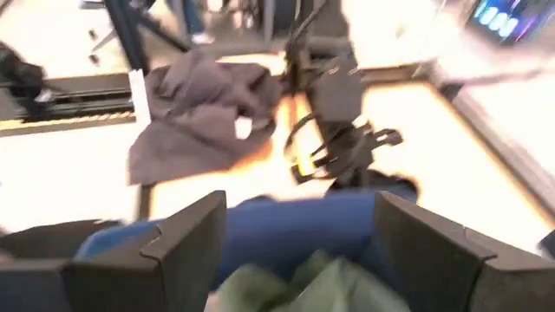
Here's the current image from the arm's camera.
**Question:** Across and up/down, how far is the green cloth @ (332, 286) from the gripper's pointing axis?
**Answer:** 3.4 cm to the right; 12.3 cm down

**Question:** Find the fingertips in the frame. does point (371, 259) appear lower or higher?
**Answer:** lower

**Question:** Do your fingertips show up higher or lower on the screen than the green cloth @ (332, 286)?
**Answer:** higher

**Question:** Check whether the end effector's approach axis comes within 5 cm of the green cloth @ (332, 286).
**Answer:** nope

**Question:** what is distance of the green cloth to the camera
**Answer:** approximately 22.8 cm

